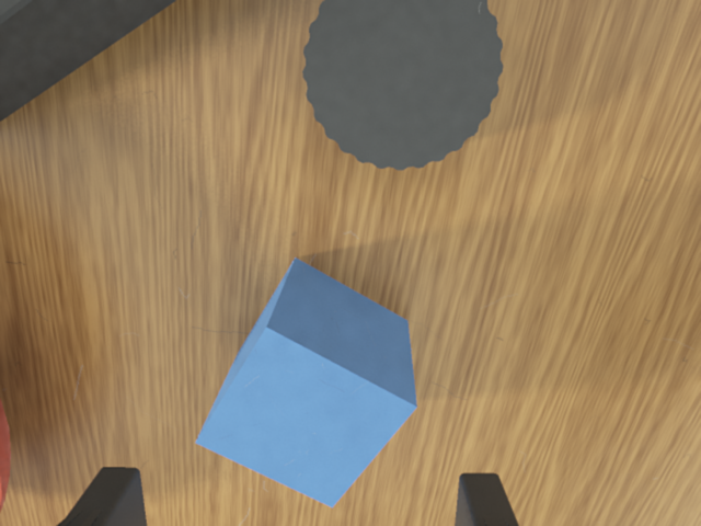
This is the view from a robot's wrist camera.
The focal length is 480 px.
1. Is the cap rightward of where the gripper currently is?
Yep.
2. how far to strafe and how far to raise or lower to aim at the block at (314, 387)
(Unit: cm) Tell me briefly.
Adjust 0.0 centimeters to the right and 0.5 centimeters up.
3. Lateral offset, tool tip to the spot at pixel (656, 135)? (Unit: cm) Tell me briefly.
Around 10.3 centimeters to the right.
